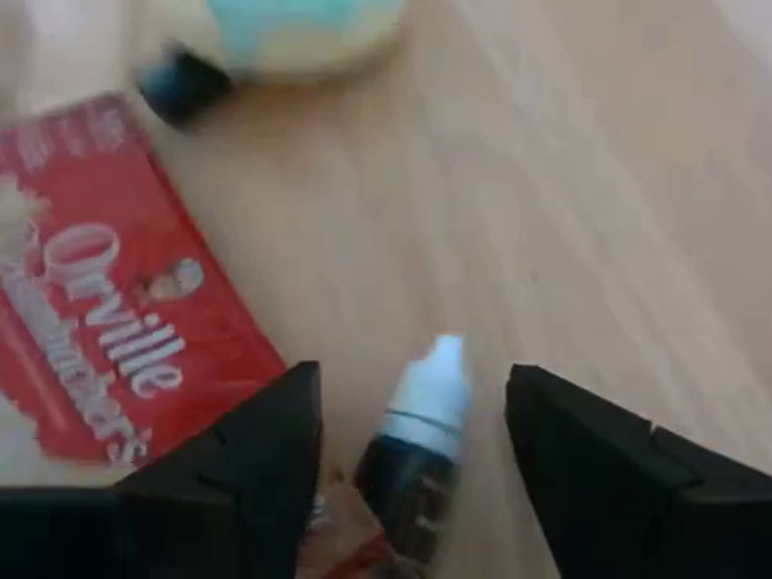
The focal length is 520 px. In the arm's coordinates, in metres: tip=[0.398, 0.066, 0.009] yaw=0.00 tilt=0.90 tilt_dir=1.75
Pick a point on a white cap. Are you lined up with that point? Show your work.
White cap: pixel (417, 422)
Spot straight below the gripper: (413, 385)
Offset right in the picture ~ 0.000 m
Offset up in the picture ~ -0.009 m
Picture right, in the arm's axes = (cos(yaw), sin(yaw)) = (cos(0.00), sin(0.00)) = (1.000, 0.000)
Picture up, in the arm's axes = (-sin(yaw), cos(yaw)) = (0.000, 1.000)
Move = offset right * picture right + offset up * picture up = 0.000 * (1.000, 0.000) + (-0.009) * (0.000, 1.000) = (0.000, -0.009) m
New position = tip + move = (0.398, 0.066) + (0.000, -0.009) = (0.398, 0.057) m
Distance to move = sqrt(0.000**2 + (-0.009)**2) = 0.009 m
Lined up (within 0.02 m)? 0.009 < 0.02, so yes
